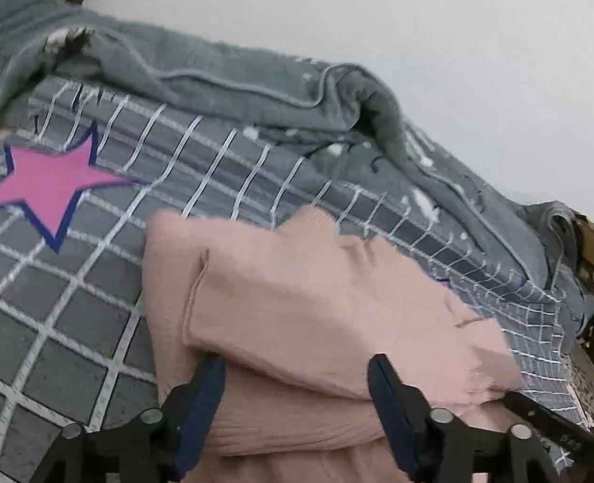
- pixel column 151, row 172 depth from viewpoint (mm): 270
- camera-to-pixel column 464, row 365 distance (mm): 215
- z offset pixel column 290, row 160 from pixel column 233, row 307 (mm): 198
